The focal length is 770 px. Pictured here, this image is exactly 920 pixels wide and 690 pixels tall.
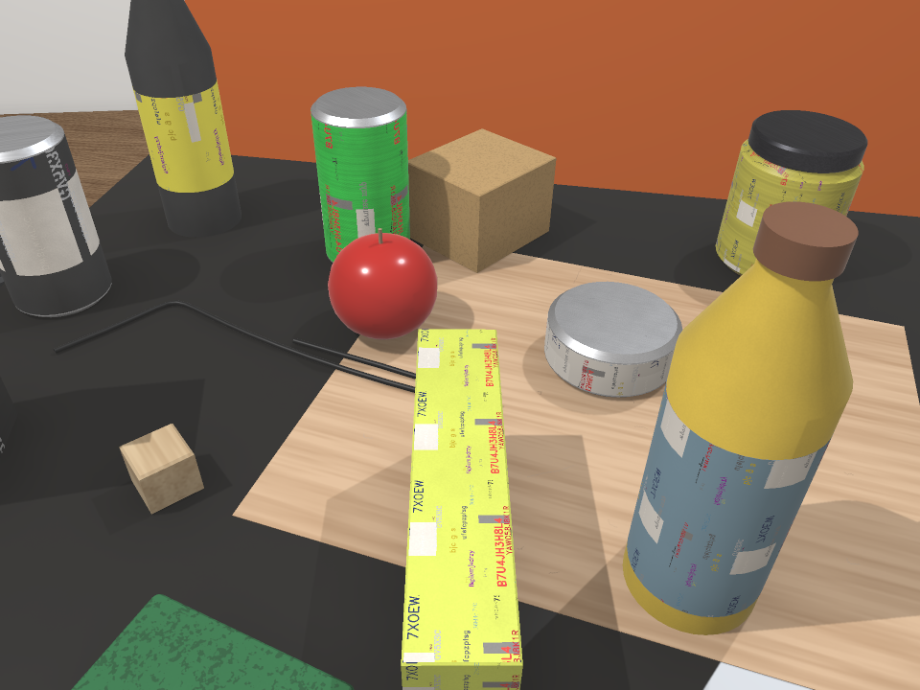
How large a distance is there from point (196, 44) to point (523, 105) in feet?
1.193

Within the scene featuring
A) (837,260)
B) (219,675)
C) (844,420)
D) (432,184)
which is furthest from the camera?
(432,184)

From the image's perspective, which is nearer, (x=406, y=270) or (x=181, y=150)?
(x=406, y=270)

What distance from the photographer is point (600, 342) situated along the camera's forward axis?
465 mm

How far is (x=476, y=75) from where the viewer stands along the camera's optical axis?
79.0 centimetres

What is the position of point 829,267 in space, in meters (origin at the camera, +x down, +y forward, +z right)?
(-0.025, 0.248, 0.120)

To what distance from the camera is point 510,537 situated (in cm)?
28.7

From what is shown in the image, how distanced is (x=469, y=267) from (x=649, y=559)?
29.9 cm

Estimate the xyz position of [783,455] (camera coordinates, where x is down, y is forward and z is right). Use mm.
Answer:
(40, 278, 117)

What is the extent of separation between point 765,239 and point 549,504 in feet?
0.673

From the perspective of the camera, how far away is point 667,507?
1.049 ft

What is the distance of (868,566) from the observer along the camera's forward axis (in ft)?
1.259

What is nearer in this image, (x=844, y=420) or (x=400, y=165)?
(x=844, y=420)

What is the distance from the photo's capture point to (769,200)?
0.538 meters

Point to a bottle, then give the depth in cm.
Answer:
(743, 426), 27.3 cm

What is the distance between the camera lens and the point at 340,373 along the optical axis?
1.614 ft

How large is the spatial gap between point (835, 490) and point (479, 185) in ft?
0.999

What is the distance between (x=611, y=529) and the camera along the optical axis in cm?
39.9
